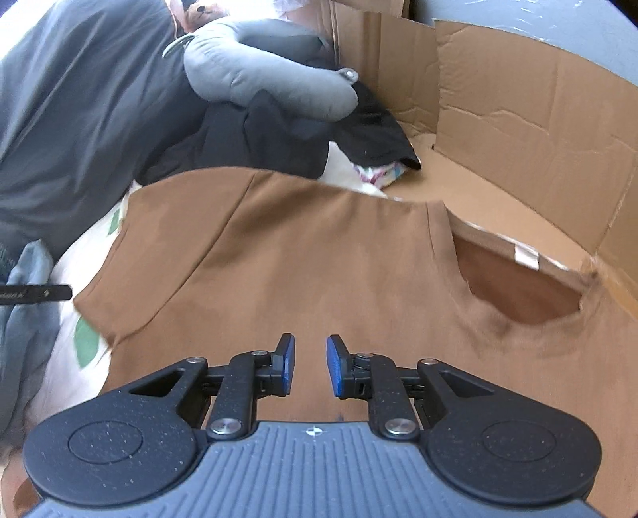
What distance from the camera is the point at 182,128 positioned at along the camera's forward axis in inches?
14.20

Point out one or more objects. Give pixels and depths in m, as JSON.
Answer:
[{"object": "grey neck pillow", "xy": [263, 76], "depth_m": 0.307}, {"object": "brown T-shirt", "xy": [319, 270], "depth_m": 0.272}]

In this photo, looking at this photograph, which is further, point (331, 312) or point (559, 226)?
point (559, 226)

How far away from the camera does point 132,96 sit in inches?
13.23

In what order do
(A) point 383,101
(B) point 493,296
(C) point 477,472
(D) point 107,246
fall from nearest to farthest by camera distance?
(C) point 477,472
(B) point 493,296
(D) point 107,246
(A) point 383,101

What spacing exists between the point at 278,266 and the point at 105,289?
0.219m

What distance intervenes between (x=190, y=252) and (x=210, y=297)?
0.056 m

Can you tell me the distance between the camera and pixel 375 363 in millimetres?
96

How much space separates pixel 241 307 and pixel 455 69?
418 millimetres

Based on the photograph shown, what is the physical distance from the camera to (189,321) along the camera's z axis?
0.253 m

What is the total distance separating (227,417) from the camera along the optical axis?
0.062 metres

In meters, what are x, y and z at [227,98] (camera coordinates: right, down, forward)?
(-0.112, -0.215, 0.314)

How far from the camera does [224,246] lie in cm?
28.0

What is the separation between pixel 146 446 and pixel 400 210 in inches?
11.76

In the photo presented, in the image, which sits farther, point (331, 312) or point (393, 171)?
point (393, 171)

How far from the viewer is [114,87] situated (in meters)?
0.317

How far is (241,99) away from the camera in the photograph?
312mm

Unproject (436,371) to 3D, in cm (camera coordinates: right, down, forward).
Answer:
(3.8, 3.2, 8.5)
